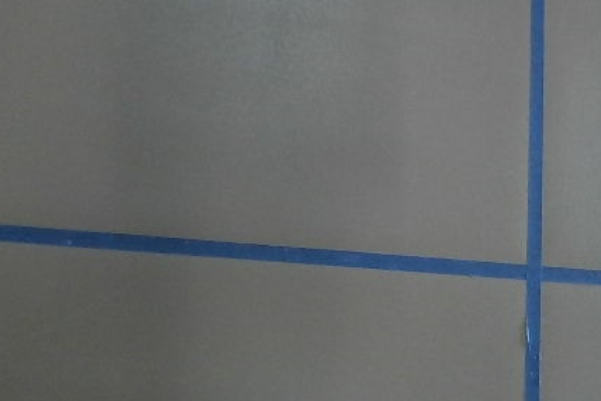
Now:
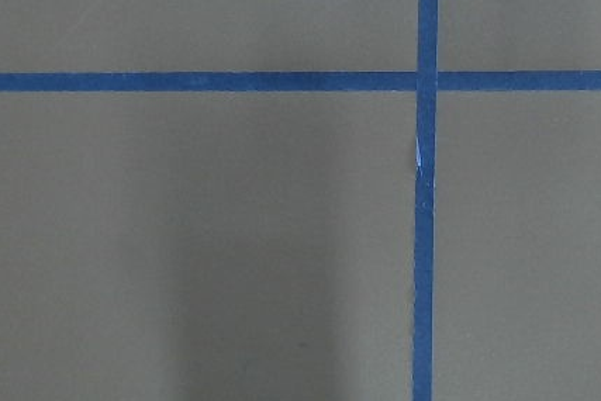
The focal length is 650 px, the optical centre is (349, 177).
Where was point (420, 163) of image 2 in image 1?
[529, 340]
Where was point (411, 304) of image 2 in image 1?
out of view
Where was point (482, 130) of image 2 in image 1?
[575, 314]
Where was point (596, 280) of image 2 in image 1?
out of view
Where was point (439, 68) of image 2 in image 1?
[543, 263]
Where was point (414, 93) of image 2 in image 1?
[524, 282]
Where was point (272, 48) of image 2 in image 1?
[413, 236]
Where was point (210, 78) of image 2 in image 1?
[361, 256]
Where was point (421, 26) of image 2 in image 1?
[529, 228]
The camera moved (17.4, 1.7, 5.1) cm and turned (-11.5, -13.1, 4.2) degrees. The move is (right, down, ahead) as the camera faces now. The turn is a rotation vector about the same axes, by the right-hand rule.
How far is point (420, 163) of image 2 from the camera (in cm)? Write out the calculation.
In image 1: (529, 340)
Lens distortion: small
Without the rotation = (529, 340) rotated by (11.5, 13.1, -4.2) degrees = (703, 195)
Disparity in x = 703 - 420 = 283 px
Pixels from centre = 703 - 349 = 354 px
Depth = (focal length * move right - pixels from centre * move ahead) / disparity = (650 * 17.4 - 354 * 5.1) / 283 = (11310 - 1805.4) / 283 = 9504.6 / 283 = 33.6 cm
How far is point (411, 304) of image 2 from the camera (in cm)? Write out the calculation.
In image 1: out of view, so can't triangulate
Depth by eye: about 34.0 cm
